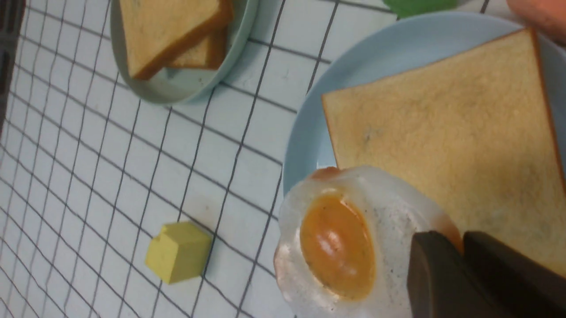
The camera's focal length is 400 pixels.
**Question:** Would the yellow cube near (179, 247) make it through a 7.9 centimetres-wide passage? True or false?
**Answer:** true

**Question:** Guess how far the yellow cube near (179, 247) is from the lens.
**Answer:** Somewhere near 13 inches.

